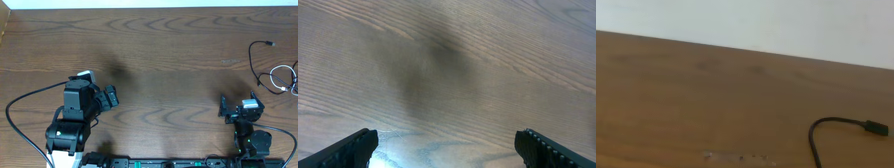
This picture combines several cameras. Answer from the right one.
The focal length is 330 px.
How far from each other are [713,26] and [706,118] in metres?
0.24

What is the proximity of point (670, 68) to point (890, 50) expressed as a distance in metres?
0.42

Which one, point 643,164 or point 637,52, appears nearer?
point 643,164

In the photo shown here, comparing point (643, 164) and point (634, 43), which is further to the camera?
point (634, 43)

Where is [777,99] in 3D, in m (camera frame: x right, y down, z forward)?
(0.046, 0.023, 0.490)

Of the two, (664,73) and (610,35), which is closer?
(664,73)

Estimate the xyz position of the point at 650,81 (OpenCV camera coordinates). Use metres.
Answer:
(-0.139, -0.004, 0.462)

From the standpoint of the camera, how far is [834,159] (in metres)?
0.40

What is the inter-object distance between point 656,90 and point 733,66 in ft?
0.52

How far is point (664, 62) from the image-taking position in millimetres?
520

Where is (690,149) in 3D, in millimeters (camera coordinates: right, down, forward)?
(-61, 73, 355)

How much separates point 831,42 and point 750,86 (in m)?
0.22

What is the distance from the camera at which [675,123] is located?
39.0 centimetres

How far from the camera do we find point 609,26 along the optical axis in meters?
0.58

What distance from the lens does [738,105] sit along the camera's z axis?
0.46m

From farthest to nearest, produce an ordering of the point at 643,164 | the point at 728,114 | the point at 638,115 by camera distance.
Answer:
the point at 728,114 > the point at 638,115 > the point at 643,164

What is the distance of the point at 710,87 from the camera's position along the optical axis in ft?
1.57

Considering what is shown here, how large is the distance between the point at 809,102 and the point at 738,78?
113 millimetres

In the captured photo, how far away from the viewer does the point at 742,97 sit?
0.48 metres

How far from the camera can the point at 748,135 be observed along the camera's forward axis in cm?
40.0

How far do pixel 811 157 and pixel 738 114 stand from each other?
4.18 inches

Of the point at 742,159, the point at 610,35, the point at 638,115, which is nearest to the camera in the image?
the point at 742,159

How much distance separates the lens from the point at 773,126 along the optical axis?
0.43 meters
